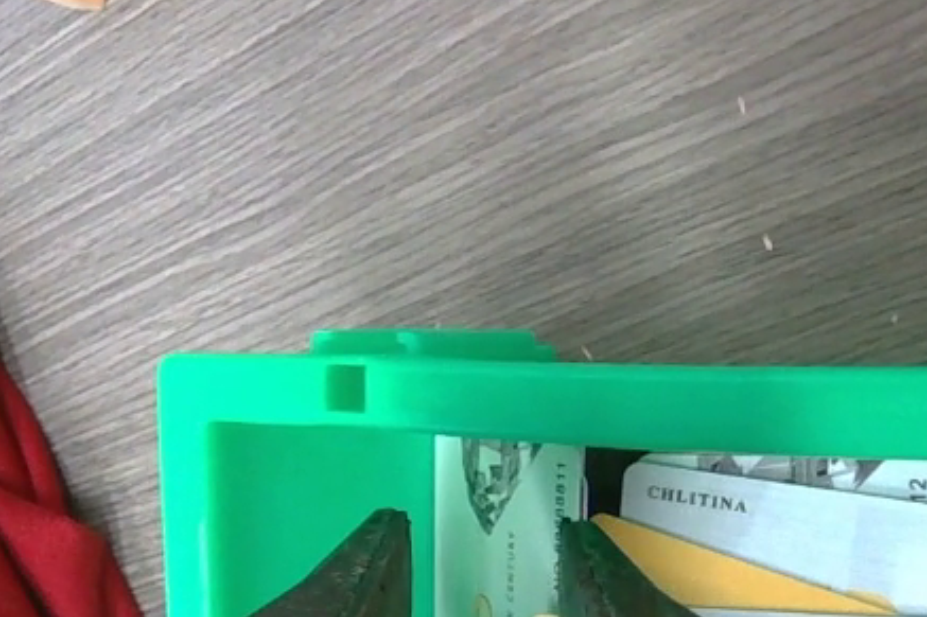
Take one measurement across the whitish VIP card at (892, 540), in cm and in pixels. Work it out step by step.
True span: about 1.6 cm
Endpoints: (884, 596), (898, 501)
Span in the image = sqrt((898 - 884)^2 + (596 - 501)^2) = 96 px
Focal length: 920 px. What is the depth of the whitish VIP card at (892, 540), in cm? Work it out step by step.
Distance = focal length * true span / span in the image = 920 * 1.6 / 96 = 15.3 cm
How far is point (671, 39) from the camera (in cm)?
18.3
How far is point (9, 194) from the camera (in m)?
0.261
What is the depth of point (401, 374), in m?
0.123
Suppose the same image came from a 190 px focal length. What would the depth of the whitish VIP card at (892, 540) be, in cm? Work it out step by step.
Distance = focal length * true span / span in the image = 190 * 1.6 / 96 = 3.2 cm
